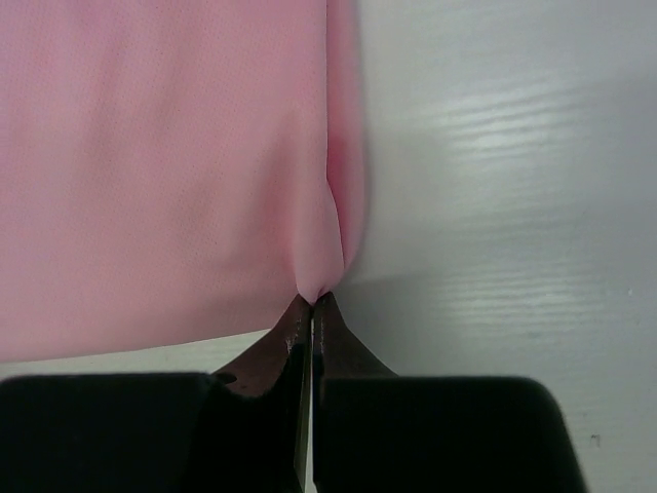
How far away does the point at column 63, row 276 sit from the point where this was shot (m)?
About 0.160 metres from the camera.
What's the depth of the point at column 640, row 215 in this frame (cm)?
Depth: 12.6 centimetres.
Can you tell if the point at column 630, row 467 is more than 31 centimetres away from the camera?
no
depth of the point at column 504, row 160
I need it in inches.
The depth is 5.1 inches.
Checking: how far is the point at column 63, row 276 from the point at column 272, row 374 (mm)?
They're about 126 millimetres apart.
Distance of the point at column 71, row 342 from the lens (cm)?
It's roughly 16.8 centimetres from the lens.
